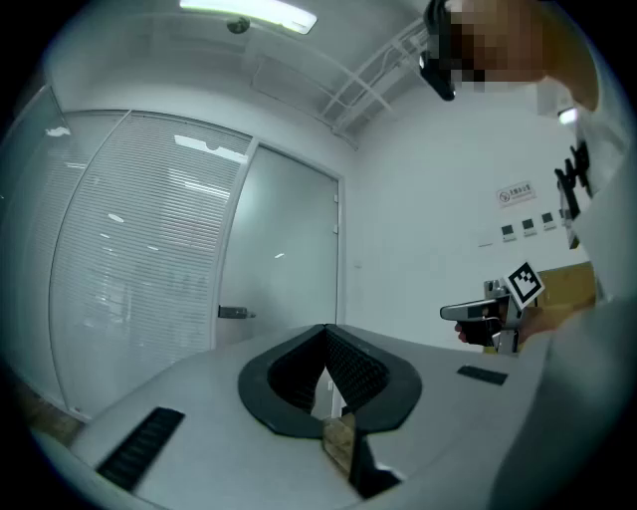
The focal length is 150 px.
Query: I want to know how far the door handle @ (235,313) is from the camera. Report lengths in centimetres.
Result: Estimated at 79.1 cm.
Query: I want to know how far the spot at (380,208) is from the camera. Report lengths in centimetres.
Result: Estimated at 137.1 cm.
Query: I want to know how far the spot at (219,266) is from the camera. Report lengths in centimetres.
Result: Estimated at 76.3 cm.
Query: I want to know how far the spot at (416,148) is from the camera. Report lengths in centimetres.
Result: Estimated at 116.3 cm.
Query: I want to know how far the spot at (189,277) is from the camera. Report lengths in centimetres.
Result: Estimated at 66.8 cm.
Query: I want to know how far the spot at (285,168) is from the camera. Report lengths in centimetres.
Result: Estimated at 119.3 cm.
